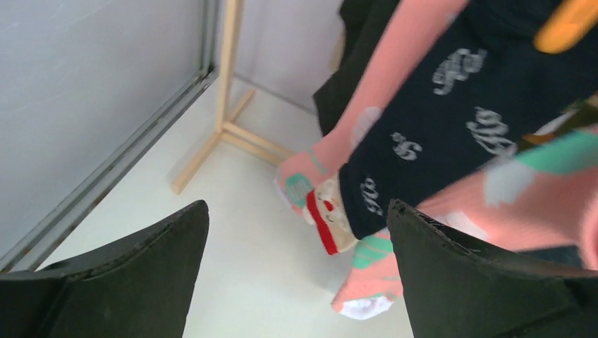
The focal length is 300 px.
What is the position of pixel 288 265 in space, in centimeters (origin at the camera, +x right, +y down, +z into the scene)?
(-1.8, 14.3, 45.1)

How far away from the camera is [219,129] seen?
0.52m

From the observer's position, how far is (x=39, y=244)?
0.40 m

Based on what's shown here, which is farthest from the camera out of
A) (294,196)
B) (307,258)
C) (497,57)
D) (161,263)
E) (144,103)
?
(144,103)

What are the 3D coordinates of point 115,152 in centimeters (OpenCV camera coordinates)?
(-30.8, -3.0, 50.1)

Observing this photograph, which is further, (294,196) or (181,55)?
(181,55)

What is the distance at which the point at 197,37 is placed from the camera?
58.3 cm

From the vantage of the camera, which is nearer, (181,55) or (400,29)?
(400,29)

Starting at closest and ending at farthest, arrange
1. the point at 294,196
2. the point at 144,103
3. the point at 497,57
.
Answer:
the point at 497,57
the point at 294,196
the point at 144,103

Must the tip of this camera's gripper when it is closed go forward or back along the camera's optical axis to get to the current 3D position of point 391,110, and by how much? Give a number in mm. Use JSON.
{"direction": "forward", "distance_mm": 68}

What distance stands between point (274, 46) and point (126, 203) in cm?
38.8

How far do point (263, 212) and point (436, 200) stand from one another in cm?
32.8

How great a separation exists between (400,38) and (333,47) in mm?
384

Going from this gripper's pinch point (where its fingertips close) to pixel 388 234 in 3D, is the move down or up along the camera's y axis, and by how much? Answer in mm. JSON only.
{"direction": "down", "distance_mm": 36}

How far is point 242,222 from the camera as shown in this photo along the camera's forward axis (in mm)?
469

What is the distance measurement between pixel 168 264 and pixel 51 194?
0.44 meters

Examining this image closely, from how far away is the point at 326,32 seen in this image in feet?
1.79

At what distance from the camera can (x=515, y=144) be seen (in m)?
0.16

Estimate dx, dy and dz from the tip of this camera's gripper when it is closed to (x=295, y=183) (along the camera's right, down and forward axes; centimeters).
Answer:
(-0.5, -0.1, 23.9)

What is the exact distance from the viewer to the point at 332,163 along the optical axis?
12.77 inches

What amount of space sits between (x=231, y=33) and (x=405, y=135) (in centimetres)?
27.0

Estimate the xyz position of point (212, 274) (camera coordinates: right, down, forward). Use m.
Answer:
(-0.120, 0.143, 0.413)

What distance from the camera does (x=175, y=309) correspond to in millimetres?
109

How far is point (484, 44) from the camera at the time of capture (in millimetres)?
157

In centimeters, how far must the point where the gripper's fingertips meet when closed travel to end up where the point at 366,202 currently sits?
10.3

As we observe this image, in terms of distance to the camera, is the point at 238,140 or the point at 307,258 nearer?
the point at 307,258

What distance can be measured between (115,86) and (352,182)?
0.38 m
